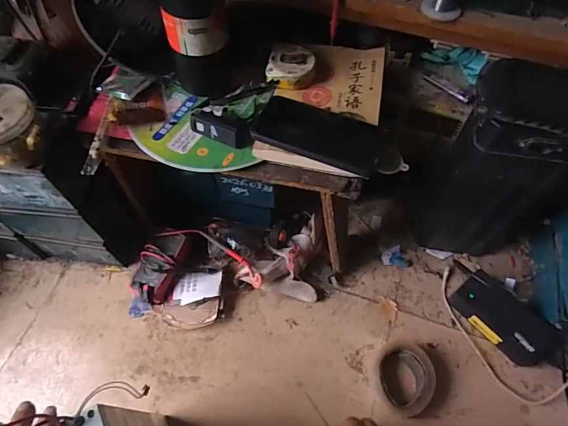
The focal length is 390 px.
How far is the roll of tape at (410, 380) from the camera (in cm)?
61.7
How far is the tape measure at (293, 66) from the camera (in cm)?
54.9
